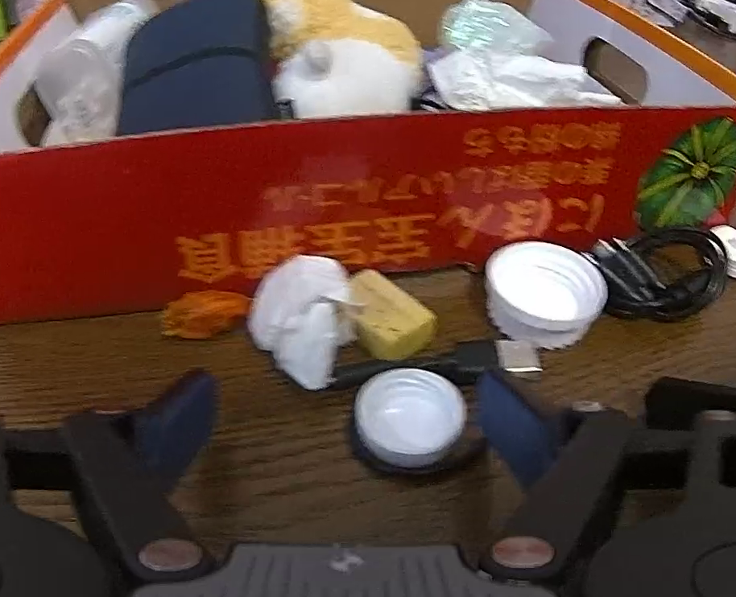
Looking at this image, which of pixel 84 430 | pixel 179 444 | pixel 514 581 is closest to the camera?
pixel 514 581

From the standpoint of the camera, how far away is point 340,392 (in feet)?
0.600

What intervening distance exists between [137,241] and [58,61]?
132 millimetres

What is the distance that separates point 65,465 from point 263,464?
8.1cm

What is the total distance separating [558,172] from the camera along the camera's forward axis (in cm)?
19.6

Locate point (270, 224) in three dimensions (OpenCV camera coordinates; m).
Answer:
(-0.030, -0.023, 0.186)

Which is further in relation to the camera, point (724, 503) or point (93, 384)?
point (93, 384)

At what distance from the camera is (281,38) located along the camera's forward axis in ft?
0.890

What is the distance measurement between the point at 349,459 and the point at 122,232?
97 mm

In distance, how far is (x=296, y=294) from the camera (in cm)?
17.7

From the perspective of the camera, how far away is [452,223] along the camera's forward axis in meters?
0.202

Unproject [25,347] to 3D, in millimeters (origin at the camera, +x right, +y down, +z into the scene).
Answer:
(-121, 20, 189)

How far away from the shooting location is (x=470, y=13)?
29.5 centimetres

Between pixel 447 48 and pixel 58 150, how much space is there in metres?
0.222

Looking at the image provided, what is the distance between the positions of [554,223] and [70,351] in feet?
0.586

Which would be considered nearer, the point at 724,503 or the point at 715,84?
the point at 724,503

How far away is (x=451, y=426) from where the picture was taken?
163mm

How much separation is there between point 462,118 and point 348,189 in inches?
1.62

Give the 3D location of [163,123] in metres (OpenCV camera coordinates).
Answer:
(-0.075, -0.063, 0.204)

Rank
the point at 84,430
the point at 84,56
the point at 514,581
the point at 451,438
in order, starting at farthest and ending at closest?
1. the point at 84,56
2. the point at 451,438
3. the point at 84,430
4. the point at 514,581

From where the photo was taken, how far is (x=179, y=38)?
231 millimetres

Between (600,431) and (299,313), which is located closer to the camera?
(600,431)

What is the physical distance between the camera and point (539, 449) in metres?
0.108
